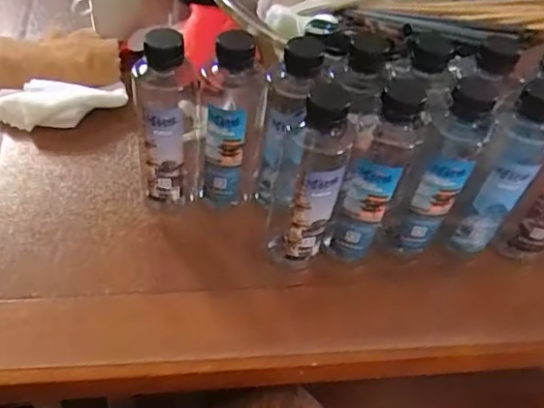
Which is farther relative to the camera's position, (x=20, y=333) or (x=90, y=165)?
(x=90, y=165)

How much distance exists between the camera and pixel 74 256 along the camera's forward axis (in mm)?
514

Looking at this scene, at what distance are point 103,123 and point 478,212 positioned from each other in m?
0.410

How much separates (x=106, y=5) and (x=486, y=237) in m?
0.556

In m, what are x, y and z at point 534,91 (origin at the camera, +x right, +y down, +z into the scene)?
(0.200, -0.086, 0.462)

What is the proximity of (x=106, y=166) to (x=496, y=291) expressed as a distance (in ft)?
1.328

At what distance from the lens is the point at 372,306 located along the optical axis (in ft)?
1.756

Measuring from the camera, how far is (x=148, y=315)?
488mm

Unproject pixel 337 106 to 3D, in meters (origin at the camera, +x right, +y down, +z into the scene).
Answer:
(0.046, -0.070, 0.420)

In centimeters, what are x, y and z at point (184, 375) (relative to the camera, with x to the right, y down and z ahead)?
(-7.1, 14.0, 45.4)

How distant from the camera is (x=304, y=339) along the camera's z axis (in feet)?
1.690

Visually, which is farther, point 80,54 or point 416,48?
point 80,54

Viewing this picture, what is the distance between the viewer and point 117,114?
0.651m

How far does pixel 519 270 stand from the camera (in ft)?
1.851

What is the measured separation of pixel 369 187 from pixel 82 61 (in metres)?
0.391

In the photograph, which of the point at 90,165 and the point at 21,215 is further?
the point at 90,165

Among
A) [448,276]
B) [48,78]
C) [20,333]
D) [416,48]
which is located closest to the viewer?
[20,333]

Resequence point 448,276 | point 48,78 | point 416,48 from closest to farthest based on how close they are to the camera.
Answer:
point 416,48 → point 448,276 → point 48,78

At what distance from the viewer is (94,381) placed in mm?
438

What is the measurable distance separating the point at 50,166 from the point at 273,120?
257mm

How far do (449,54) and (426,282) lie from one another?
0.674 ft

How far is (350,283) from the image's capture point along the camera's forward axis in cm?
54.2

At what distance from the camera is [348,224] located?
506 millimetres
